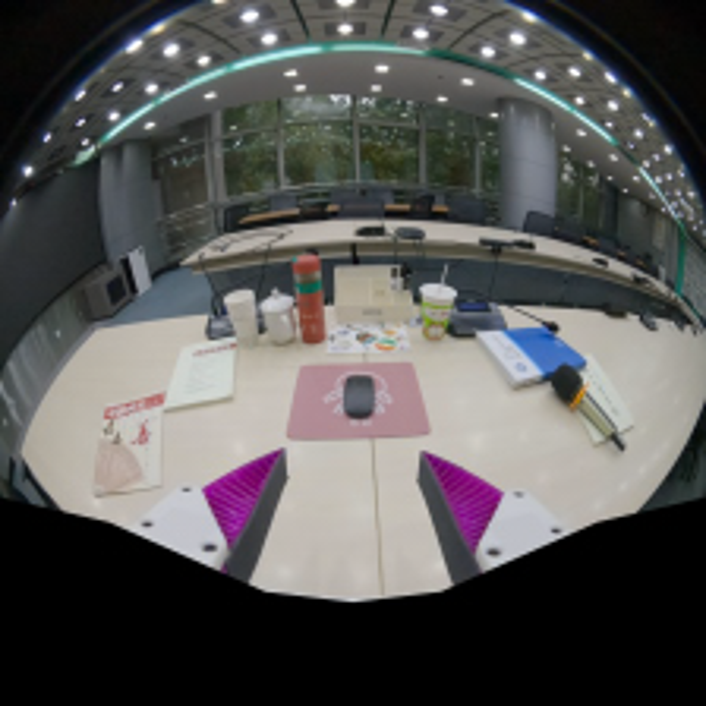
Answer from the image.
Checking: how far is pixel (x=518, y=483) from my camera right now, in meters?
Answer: 0.362 m.
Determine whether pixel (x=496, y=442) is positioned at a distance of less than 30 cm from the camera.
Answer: No.
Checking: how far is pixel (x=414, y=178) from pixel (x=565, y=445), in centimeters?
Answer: 557.3 cm.
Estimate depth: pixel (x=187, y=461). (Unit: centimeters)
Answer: 41.4 cm.
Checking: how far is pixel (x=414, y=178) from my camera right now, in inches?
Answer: 179.7 in.
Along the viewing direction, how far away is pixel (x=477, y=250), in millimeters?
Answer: 1698 mm.
